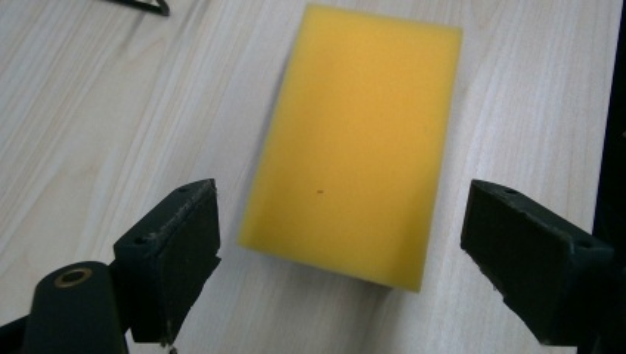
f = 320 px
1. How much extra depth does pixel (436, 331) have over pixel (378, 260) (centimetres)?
Depth difference is 2.5 cm.
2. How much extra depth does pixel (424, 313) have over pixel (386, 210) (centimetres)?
Depth difference is 2.4 cm.
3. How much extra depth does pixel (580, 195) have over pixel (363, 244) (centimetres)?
Depth difference is 3.3 cm.
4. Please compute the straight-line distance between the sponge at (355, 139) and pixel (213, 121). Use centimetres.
Just about 8.3 cm.
